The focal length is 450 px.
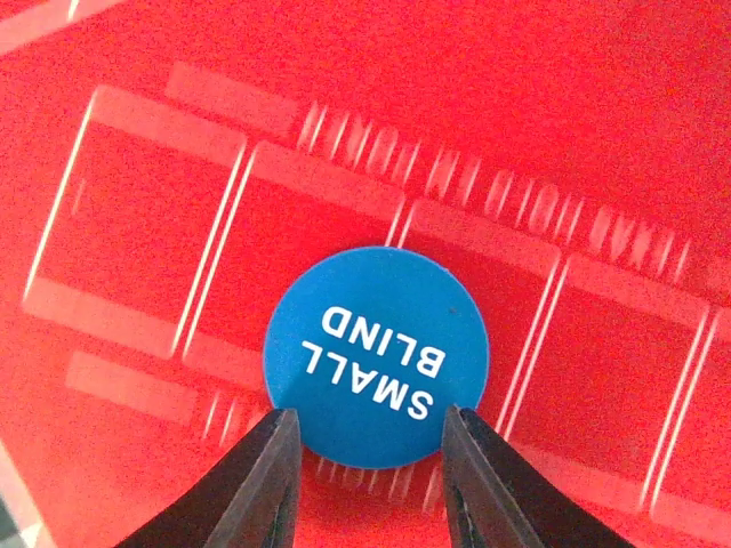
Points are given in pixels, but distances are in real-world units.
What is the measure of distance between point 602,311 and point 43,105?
13.3cm

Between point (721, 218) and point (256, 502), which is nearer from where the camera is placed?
point (256, 502)

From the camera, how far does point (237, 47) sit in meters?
0.098

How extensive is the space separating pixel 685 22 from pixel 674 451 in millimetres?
98

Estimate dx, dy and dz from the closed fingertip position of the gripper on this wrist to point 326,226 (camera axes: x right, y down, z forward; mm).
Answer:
(-10, -45, 4)

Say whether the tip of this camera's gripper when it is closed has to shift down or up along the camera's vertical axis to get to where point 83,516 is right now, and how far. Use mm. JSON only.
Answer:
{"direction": "down", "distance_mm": 20}

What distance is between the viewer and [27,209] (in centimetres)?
9.7

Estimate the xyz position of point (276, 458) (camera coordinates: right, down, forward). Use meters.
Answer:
(-0.014, 0.031, 0.074)

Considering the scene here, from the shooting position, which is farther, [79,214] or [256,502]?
[79,214]

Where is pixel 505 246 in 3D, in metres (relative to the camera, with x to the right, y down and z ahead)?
(0.032, -0.006, 0.100)

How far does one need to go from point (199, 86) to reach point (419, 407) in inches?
3.32

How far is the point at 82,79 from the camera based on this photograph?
0.097 m

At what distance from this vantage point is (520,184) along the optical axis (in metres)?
0.100

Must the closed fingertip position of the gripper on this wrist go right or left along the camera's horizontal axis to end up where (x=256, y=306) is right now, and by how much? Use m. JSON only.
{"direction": "left", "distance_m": 0.025}

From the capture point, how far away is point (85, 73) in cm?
9.7

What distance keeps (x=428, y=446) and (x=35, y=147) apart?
0.351 ft

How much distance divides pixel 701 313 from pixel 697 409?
22mm

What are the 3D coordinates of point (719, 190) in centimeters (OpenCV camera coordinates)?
(8.1, -1.9, 10.1)

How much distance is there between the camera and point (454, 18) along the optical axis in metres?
0.099

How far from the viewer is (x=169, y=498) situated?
3.88 inches

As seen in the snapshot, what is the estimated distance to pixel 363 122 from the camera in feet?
0.324

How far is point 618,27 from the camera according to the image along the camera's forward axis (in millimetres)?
100

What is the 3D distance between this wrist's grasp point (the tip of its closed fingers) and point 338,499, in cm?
1.8

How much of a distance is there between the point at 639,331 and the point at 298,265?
0.079 metres
